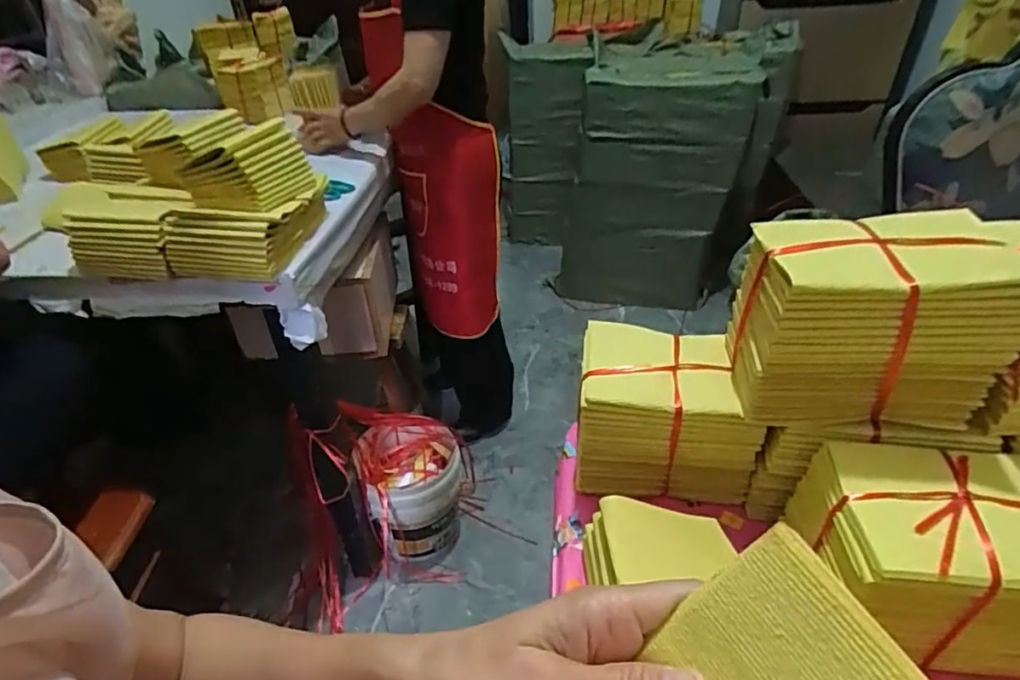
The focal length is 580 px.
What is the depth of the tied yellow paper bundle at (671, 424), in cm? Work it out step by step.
Opposite edges: (577, 428), (767, 428)
Physical size ~ 19.2 cm
Size in the image = 767 - 577 = 190 px
Depth = focal length * physical size / size in the image = 580 * 19.2 / 190 = 58.6 cm
